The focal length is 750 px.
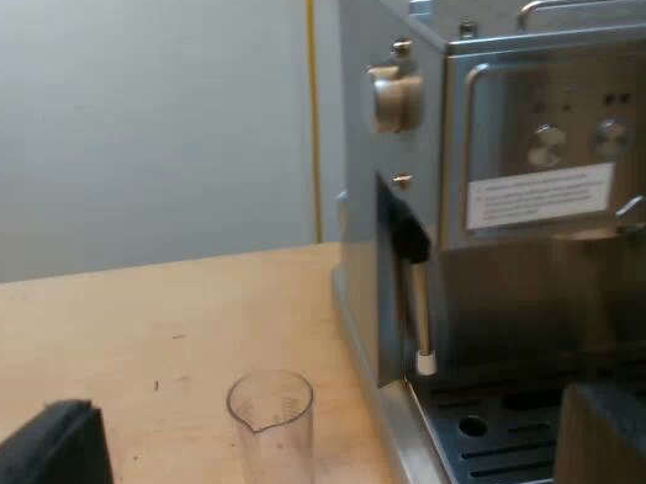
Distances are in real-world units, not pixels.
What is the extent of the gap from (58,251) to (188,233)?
221 mm

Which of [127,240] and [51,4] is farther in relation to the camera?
[127,240]

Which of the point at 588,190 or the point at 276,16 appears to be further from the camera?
the point at 276,16

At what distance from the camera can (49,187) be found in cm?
122.3

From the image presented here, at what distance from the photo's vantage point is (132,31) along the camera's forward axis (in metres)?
1.138

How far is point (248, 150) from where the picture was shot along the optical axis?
125.3cm

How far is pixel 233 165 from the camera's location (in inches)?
49.56

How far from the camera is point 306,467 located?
0.436 meters

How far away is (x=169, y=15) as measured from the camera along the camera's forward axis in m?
1.138

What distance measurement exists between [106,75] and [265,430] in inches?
34.60

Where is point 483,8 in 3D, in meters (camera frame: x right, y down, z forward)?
(0.075, -0.110, 0.361)

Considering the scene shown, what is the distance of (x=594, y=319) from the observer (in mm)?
544

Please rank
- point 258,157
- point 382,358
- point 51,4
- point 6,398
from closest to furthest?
point 382,358 → point 6,398 → point 51,4 → point 258,157

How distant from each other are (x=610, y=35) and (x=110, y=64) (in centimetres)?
96.2

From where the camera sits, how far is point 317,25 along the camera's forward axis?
3.871 feet

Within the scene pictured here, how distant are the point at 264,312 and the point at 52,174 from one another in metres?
0.655

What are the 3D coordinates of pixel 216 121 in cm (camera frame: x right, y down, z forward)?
(-17.3, -19.5, 122.1)

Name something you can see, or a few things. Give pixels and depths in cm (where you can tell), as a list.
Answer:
- steam wand (418, 317): 48.7 cm
- wooden table (127, 335): 68.8 cm
- clear measuring glass (273, 458)
- espresso machine (523, 212): 35.4 cm
